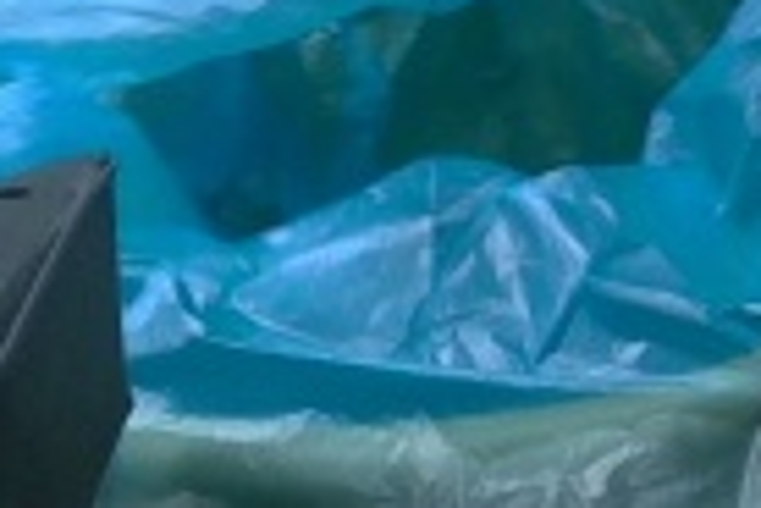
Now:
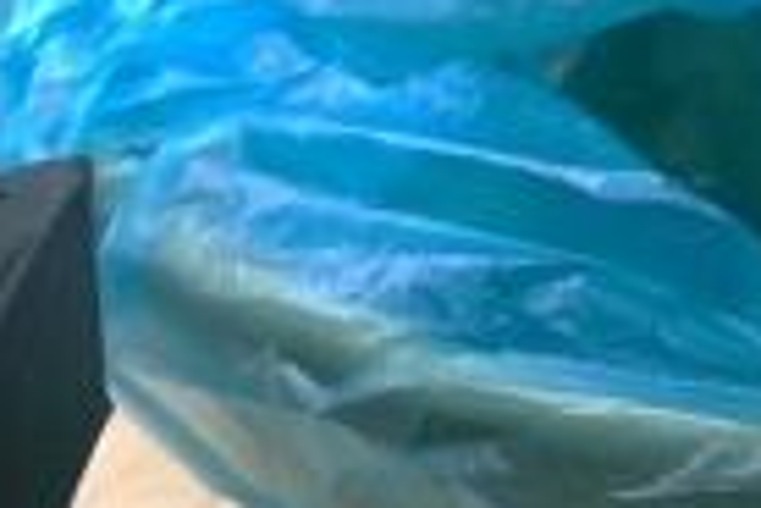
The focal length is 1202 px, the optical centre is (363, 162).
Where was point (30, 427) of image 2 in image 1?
on the gripper
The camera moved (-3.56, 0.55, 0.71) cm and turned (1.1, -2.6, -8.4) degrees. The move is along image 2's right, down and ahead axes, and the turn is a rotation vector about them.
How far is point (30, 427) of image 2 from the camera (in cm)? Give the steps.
Match in image 1: it moves with the camera, so can't triangulate
Depth ≈ 8.3 cm
